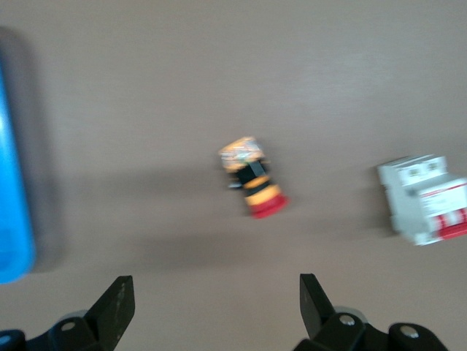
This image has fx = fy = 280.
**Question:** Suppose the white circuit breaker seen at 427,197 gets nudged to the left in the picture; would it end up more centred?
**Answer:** yes

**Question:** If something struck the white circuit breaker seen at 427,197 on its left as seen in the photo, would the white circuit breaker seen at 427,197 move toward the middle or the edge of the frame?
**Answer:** the edge

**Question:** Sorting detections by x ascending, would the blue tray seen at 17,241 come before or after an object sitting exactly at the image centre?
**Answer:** before

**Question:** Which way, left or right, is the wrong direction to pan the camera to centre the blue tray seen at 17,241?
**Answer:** right

